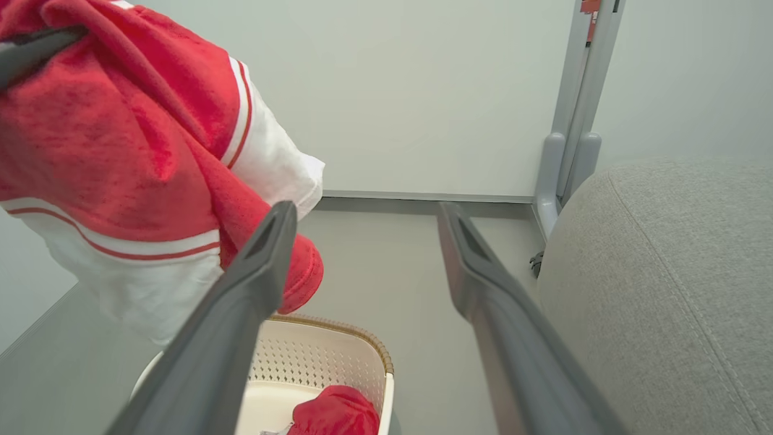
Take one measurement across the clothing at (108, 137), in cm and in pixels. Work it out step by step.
Real span ~ 12.9 cm
Opposite edges: (27, 224), (202, 39)
Apparent span = sqrt((202 - 27)**2 + (224 - 39)**2) = 255 px
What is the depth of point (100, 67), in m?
0.161
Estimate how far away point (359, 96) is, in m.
0.770
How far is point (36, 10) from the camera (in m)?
0.146
